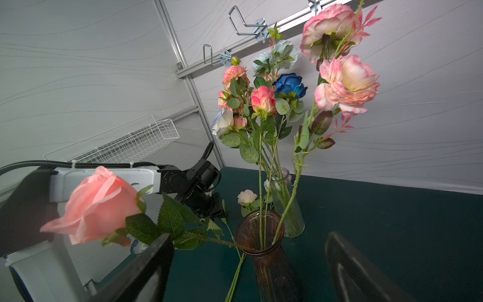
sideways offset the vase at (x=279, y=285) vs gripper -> right: 7 centimeters
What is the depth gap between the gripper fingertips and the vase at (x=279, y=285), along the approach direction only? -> 13 centimeters
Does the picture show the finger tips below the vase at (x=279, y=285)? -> no
